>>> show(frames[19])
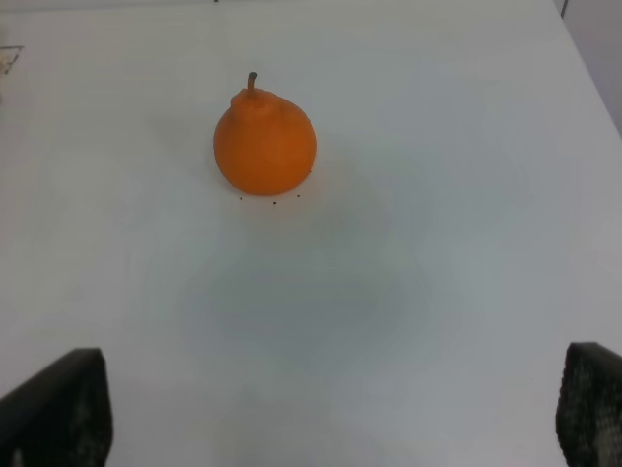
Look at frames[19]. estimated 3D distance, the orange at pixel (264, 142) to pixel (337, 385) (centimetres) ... 19
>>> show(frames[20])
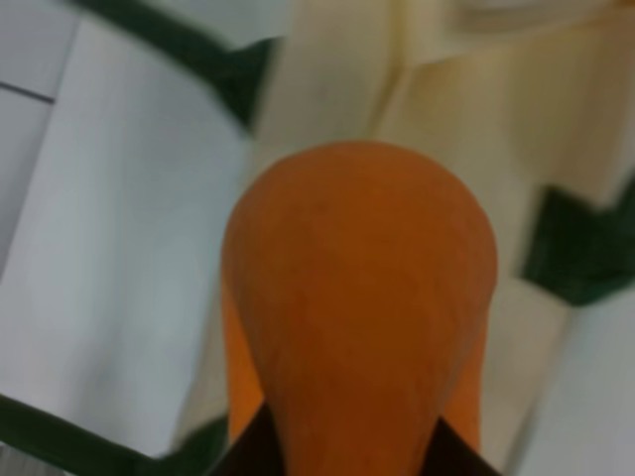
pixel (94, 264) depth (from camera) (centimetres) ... 57
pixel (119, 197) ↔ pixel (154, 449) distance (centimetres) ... 23
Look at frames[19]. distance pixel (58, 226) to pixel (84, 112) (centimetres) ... 14
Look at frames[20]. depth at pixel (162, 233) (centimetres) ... 53
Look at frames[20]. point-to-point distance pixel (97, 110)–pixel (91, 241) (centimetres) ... 13
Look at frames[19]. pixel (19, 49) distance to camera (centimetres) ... 65
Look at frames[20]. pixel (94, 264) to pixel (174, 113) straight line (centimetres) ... 16
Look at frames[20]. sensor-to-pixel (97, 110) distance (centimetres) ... 59
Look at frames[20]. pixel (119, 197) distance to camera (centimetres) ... 56
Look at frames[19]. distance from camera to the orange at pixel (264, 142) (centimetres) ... 47
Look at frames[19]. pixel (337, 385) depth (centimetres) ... 39
